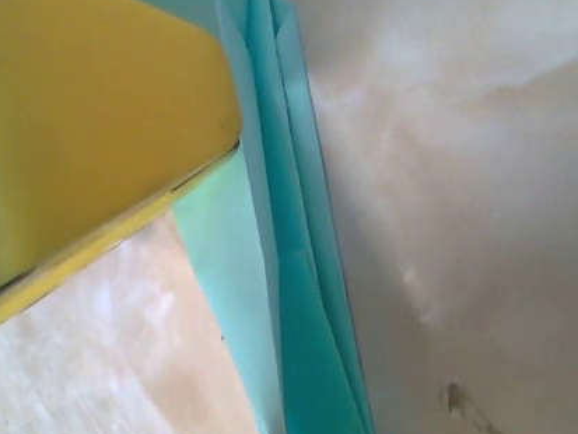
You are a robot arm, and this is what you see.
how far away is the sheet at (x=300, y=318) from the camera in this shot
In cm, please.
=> 9.2
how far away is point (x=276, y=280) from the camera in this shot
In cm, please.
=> 9.3
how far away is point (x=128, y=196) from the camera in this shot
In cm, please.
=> 6.3
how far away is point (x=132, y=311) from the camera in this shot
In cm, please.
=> 14.5
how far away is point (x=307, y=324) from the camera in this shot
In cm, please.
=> 9.2
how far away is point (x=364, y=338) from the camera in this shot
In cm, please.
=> 9.1
